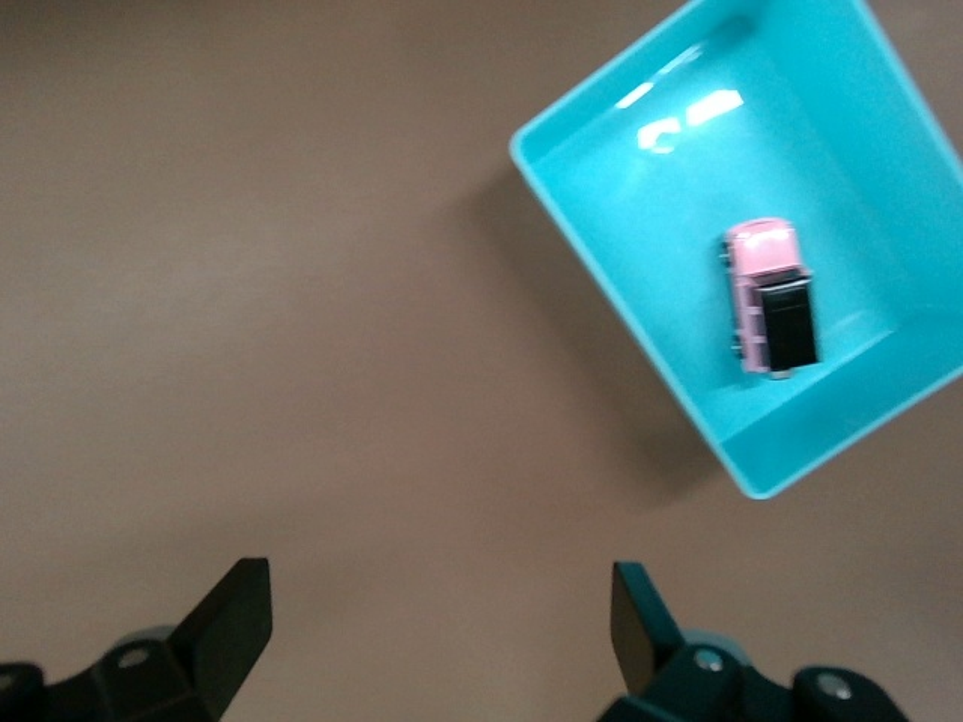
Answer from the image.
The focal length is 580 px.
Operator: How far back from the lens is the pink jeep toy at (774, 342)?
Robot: about 457 mm
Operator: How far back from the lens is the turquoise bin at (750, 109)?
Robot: about 479 mm
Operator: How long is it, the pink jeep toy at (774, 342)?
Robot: about 130 mm
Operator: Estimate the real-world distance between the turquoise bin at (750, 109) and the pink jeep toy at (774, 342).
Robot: about 196 mm
